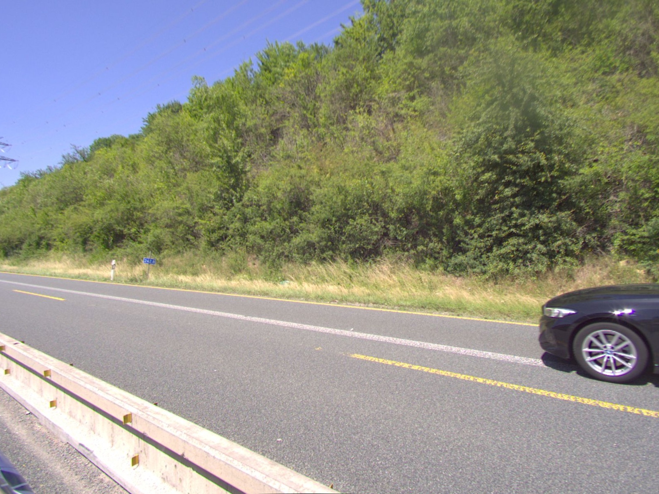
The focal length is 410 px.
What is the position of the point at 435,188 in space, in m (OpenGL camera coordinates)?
(3.05, 1.64, -11.97)

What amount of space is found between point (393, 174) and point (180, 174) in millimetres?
20811

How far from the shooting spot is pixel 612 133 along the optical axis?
469 inches

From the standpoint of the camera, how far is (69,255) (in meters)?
32.3

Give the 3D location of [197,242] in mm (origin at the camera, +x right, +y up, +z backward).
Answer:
(-7172, 244, -21919)

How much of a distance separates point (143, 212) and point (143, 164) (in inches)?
502

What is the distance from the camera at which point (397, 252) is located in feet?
46.7

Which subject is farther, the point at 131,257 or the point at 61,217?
the point at 61,217

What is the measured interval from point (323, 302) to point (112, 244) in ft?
71.8

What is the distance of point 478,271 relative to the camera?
38.8ft

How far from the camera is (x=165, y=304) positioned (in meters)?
11.3

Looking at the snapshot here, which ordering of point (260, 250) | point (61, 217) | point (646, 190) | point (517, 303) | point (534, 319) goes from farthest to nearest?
1. point (61, 217)
2. point (260, 250)
3. point (646, 190)
4. point (517, 303)
5. point (534, 319)

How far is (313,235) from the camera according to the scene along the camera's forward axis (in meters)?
16.5

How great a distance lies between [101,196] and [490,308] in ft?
96.1

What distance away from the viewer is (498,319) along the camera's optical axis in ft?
27.4

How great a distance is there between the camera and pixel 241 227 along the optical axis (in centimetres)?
1893

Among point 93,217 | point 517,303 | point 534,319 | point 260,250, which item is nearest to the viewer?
point 534,319

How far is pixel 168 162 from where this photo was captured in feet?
89.9

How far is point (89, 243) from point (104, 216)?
416 centimetres

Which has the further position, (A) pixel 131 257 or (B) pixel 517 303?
(A) pixel 131 257

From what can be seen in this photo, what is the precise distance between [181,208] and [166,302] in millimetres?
11880

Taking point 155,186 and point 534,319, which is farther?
point 155,186

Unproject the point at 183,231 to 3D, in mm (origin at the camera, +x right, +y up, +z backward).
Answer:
(-7918, 783, -22017)
